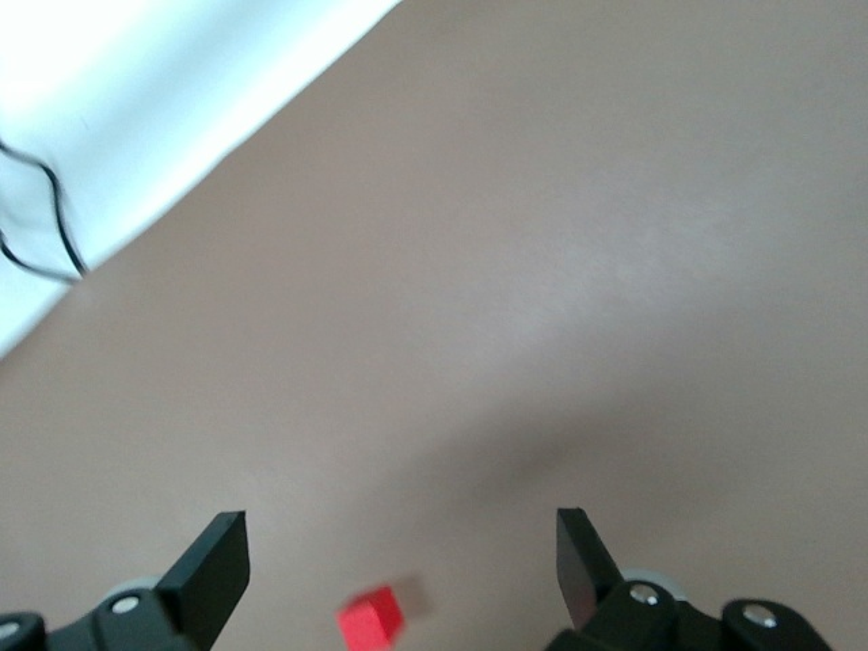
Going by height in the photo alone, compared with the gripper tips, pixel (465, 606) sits lower.
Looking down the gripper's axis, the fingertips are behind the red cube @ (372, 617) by 220 mm.
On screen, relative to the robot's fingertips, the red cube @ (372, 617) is lower.
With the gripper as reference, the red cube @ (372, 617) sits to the left.
